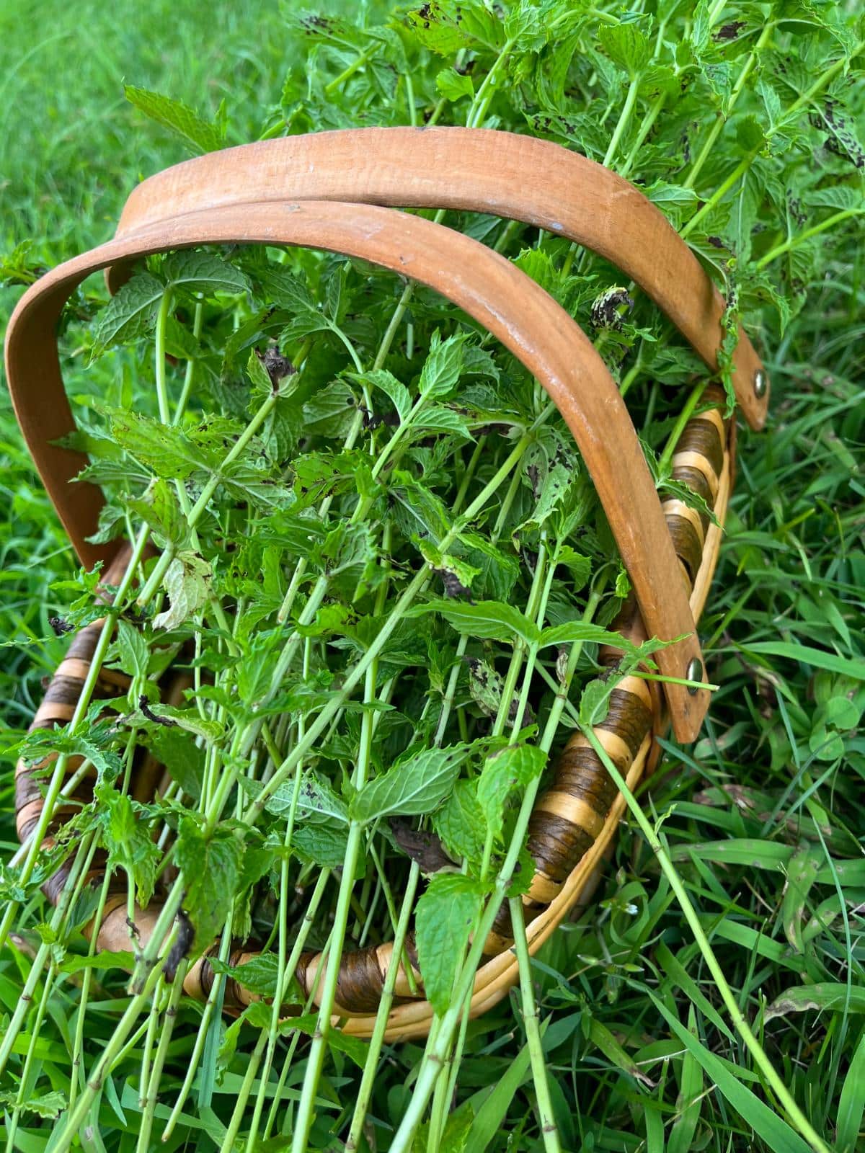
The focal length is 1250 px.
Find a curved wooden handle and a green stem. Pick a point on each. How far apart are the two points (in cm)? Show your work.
Curved wooden handle: pixel (472, 188), depth: about 49.5 cm
Green stem: pixel (207, 497), depth: about 49.7 cm
Gap in the image plane: about 16.2 cm
Depth gap = 49.7 - 49.5 = 0.2 cm
Total distance = sqrt(gap in the image plane^2 + depth gap^2) = sqrt(16.2^2 + 0.2^2) = 16.2 cm
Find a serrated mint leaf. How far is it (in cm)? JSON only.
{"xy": [445, 933], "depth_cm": 41.2}
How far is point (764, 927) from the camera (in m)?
0.555
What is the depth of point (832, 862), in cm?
55.5
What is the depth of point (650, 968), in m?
0.556
